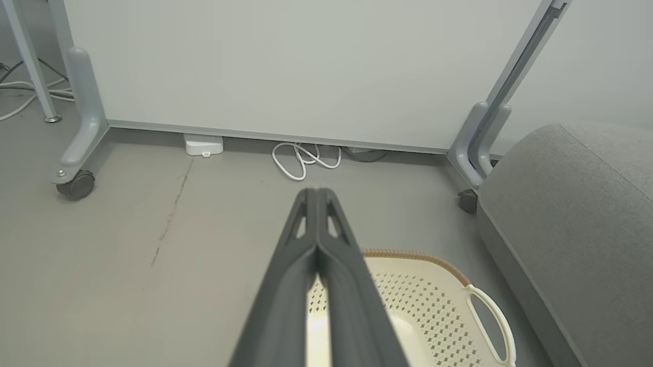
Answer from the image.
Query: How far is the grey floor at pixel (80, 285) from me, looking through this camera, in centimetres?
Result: 49.6 cm
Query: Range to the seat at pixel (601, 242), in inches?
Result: 16.9 in
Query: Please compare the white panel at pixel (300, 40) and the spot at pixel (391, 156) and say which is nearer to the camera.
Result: the white panel at pixel (300, 40)
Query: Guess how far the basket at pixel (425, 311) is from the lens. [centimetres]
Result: 52.8 cm
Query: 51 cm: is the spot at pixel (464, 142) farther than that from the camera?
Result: yes
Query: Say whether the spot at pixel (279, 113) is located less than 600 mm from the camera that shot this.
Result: no
